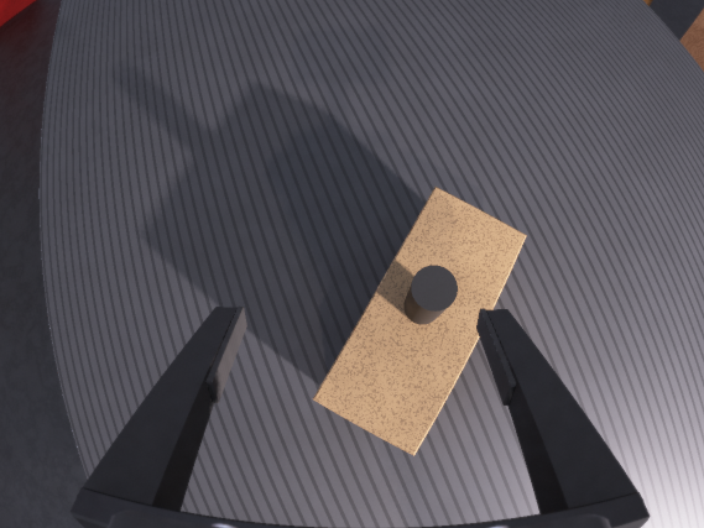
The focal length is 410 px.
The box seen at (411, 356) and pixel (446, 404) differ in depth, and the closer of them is the box seen at (411, 356).
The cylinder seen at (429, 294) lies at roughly 15.1 cm from the camera.
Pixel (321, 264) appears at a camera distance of 27.6 cm.
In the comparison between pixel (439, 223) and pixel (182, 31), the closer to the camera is pixel (439, 223).
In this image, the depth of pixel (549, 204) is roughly 27.8 cm.
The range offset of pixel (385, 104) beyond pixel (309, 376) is 5.2 cm.
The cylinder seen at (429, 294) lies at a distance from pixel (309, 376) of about 13.5 cm.
